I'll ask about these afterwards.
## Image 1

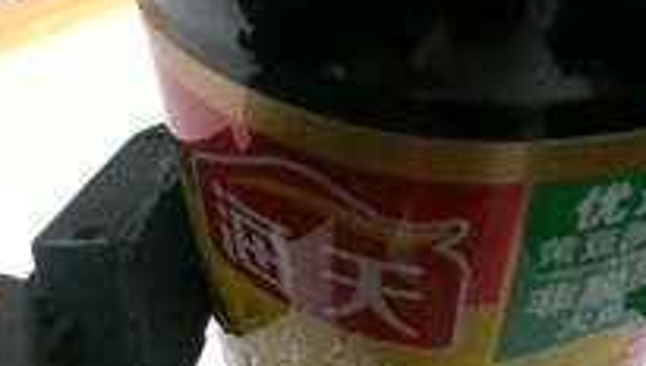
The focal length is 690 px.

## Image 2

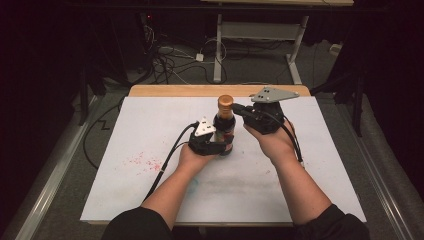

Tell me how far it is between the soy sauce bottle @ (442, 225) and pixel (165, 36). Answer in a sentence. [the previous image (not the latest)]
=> The 3D distance between the soy sauce bottle @ (442, 225) and pixel (165, 36) comes to 29 mm.
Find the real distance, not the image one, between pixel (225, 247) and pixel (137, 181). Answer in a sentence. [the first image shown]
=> As the crow flies, pixel (225, 247) to pixel (137, 181) is 19 mm.
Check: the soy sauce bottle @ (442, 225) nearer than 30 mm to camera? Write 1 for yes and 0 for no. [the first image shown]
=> 0
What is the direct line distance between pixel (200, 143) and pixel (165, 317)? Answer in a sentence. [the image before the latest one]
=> Pixel (165, 317) lies at a distance from pixel (200, 143) of about 27 mm.
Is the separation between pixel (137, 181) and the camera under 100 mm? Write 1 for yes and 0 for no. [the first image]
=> 1
